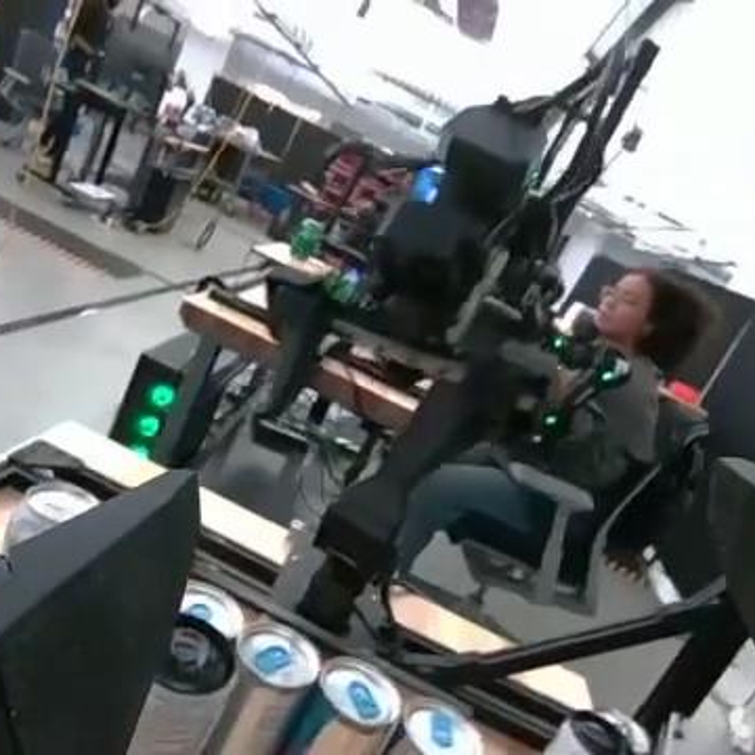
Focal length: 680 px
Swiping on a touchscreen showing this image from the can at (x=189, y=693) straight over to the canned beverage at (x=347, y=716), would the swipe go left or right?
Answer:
right
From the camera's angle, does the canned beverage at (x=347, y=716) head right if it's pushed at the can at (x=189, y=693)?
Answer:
no
